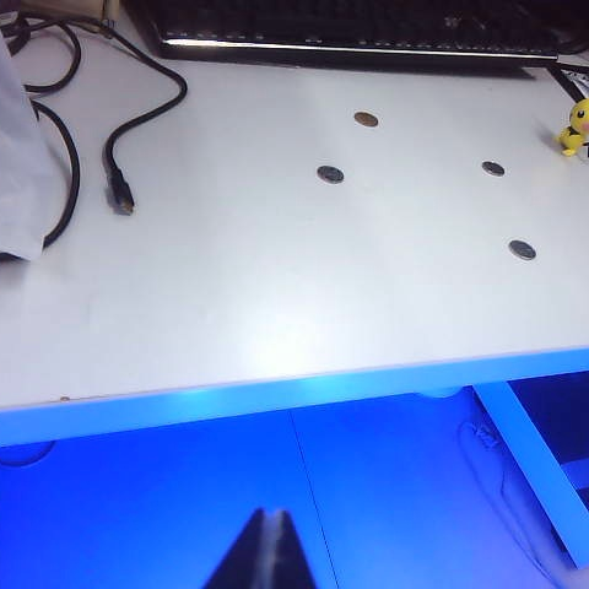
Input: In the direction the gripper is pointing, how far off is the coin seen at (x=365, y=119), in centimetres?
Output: 40.6 centimetres.
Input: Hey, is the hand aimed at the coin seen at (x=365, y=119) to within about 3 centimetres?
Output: No.
